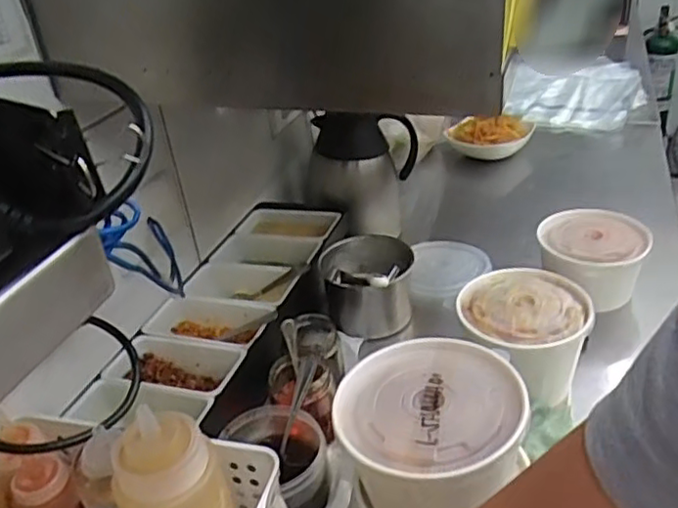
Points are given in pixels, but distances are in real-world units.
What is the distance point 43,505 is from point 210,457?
16.0cm

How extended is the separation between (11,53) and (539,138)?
97.5cm

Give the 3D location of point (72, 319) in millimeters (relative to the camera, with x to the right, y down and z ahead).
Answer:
(-116, 29, 282)

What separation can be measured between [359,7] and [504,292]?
1.149 feet

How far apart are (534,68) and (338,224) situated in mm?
768

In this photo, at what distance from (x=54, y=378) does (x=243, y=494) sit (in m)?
0.227

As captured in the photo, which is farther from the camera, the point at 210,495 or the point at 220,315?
the point at 220,315

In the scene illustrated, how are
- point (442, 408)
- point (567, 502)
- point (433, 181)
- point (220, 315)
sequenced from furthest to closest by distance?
point (433, 181) → point (220, 315) → point (442, 408) → point (567, 502)

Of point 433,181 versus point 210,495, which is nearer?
point 210,495

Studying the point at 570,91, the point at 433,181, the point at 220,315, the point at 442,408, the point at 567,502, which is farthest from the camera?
the point at 570,91

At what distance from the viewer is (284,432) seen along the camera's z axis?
2.093 feet

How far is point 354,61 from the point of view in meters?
0.521

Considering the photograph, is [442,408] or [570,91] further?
[570,91]

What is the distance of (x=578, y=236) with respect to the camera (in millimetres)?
819

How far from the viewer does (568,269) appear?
777 millimetres

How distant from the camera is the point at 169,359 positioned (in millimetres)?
712

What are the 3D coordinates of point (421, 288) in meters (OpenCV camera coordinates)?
(0.112, 0.047, 0.876)

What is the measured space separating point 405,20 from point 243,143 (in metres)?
0.576

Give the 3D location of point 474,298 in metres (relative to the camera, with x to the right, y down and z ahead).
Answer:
(0.146, 0.048, 0.690)

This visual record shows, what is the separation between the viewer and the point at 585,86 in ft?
4.452

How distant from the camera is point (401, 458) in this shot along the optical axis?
42.9 centimetres

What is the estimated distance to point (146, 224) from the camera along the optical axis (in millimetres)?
708

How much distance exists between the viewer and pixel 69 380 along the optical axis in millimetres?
630
